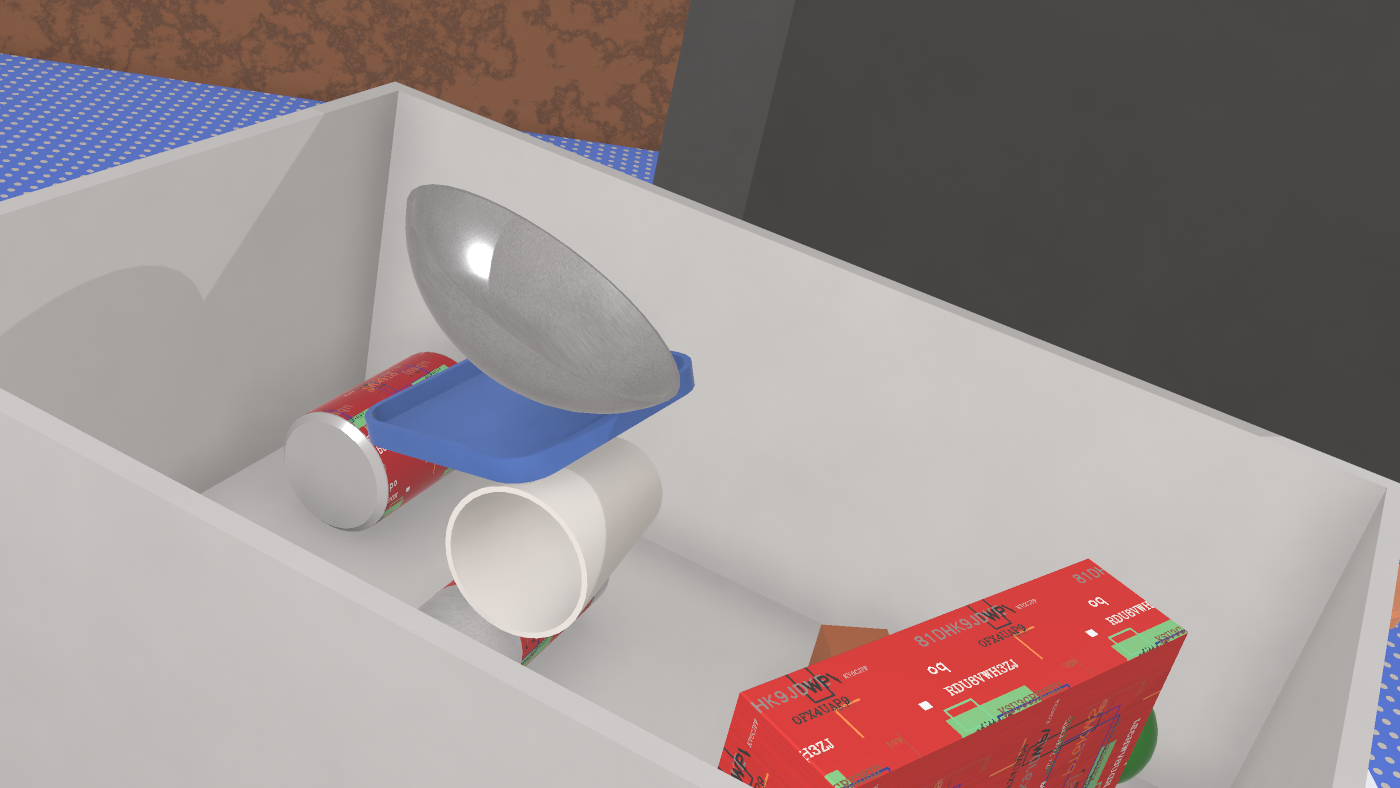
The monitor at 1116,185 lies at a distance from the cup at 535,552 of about 392 mm.
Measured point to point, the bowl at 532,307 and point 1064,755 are 350 mm apart.
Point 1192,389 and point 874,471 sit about 208 mm from each other.
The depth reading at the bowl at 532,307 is 795 mm.
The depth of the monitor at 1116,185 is 865 mm.
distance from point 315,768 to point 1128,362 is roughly 563 mm
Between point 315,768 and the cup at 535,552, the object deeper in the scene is the cup at 535,552.
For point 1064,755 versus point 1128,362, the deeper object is point 1128,362.
